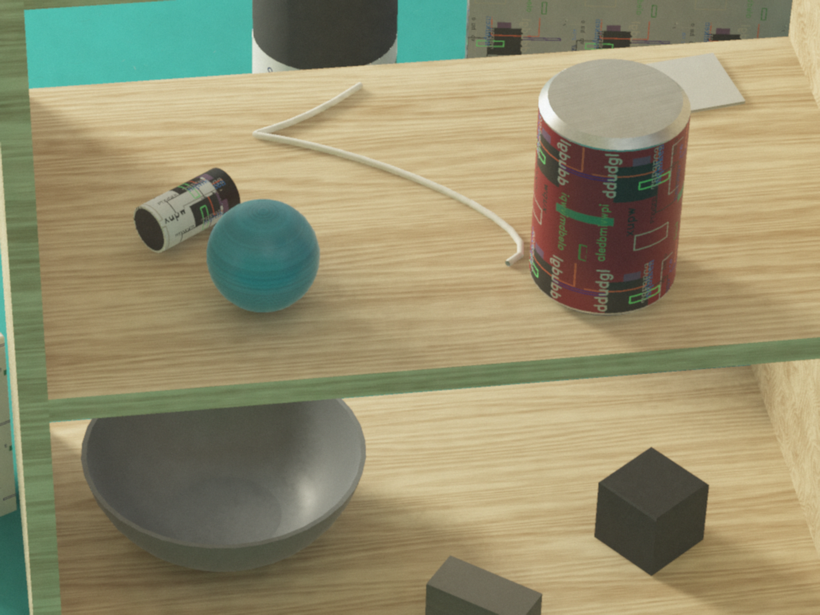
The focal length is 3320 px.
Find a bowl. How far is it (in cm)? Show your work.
Pixel: (226, 479)
Opposite edges: (96, 500), (359, 478)
Apparent size = √((359 − 96)² + (500 − 478)²) = 264 px
Actual size ≈ 14.5 cm
Depth = focal length × actual size / apparent size = 3320 × 14.5 / 264 = 182.3 cm
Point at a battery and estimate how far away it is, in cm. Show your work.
Pixel: (186, 210)
Opposite edges: (138, 235), (235, 185)
Apparent size = √((235 − 138)² + (235 − 185)²) = 109 px
Actual size ≈ 5.6 cm
Depth = focal length × actual size / apparent size = 3320 × 5.6 / 109 = 170.6 cm
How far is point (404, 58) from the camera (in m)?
2.266
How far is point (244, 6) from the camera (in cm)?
231.0
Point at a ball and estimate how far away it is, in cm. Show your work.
Pixel: (263, 255)
Opposite edges: (263, 198), (263, 311)
Apparent size = 311 − 198 = 113 px
Actual size ≈ 5.5 cm
Depth = focal length × actual size / apparent size = 3320 × 5.5 / 113 = 161.6 cm
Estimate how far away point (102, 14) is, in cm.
229.8
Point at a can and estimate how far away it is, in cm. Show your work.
Pixel: (608, 186)
Opposite edges: (598, 315), (618, 59)
Apparent size = √((618 − 598)² + (315 − 59)²) = 257 px
Actual size ≈ 12.7 cm
Depth = focal length × actual size / apparent size = 3320 × 12.7 / 257 = 164.1 cm
